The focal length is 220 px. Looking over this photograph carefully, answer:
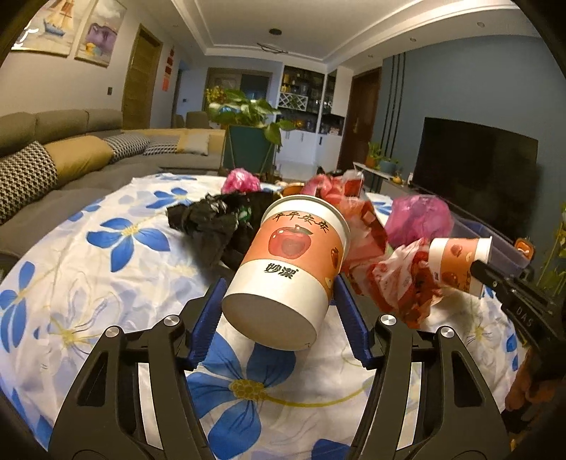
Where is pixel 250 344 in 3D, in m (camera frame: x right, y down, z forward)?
(-0.023, 0.088, 0.143)

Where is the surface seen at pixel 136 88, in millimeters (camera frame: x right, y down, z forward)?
(-2044, -1941, 2059)

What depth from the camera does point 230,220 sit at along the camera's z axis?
0.630 ft

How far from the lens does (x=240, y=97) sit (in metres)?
0.57

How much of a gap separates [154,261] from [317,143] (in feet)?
16.77

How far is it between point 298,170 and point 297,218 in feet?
13.36

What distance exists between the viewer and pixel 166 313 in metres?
0.14

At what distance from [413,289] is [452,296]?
137 millimetres

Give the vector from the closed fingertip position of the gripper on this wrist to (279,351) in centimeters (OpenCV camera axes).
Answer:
(-0.1, 5.8, 1.0)

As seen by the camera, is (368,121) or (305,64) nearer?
(368,121)

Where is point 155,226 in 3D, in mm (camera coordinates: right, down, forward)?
(-152, 1, 230)

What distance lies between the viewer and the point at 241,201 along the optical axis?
231mm

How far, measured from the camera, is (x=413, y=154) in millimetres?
2290

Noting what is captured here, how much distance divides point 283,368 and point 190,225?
16.8 cm

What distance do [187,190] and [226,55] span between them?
513.7 cm

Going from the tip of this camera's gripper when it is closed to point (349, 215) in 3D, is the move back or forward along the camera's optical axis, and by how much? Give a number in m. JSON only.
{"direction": "forward", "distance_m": 0.060}

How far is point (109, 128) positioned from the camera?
4.809 ft

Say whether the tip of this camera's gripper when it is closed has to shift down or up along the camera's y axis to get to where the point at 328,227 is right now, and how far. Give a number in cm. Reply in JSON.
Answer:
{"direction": "up", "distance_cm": 3.4}

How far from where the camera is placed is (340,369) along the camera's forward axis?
13.0 centimetres

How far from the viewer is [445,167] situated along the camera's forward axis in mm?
1629

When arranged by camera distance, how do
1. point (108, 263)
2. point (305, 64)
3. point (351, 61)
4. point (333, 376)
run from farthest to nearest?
point (305, 64) → point (351, 61) → point (108, 263) → point (333, 376)

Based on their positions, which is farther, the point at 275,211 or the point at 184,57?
the point at 184,57

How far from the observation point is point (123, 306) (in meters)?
0.13

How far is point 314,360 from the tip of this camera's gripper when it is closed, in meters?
0.07

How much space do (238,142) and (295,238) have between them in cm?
60.3

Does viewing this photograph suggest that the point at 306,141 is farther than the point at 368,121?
Yes

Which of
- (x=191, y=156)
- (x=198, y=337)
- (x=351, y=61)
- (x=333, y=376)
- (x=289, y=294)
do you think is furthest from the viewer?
(x=351, y=61)
